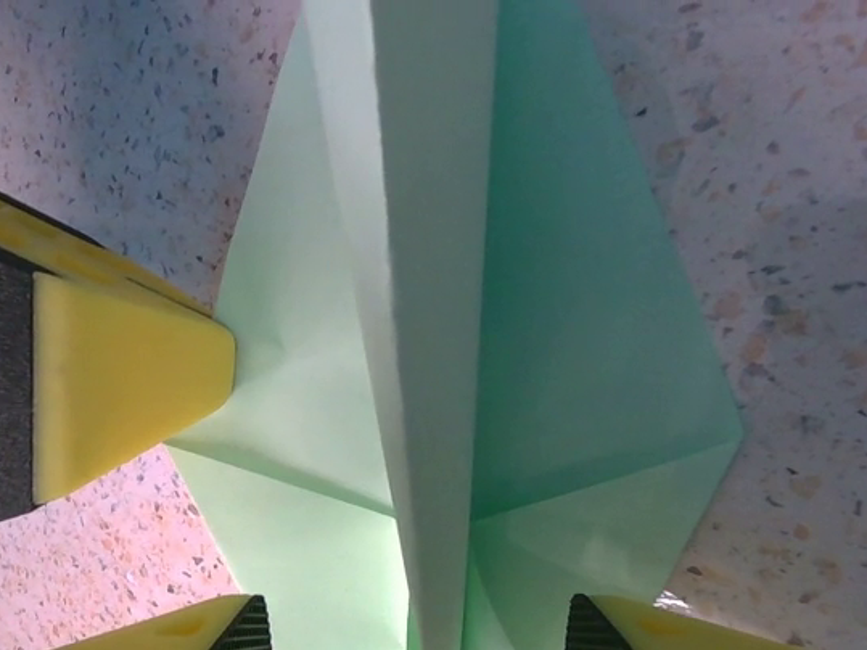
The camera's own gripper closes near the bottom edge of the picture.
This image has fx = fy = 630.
Along the gripper's pointing direction, the paper at [526, 378] lies ahead of the fingertips by 3.0cm.
The lateral and vertical move bringing the gripper in line with the paper at [526, 378] is 1.9cm right and 2.6cm up.
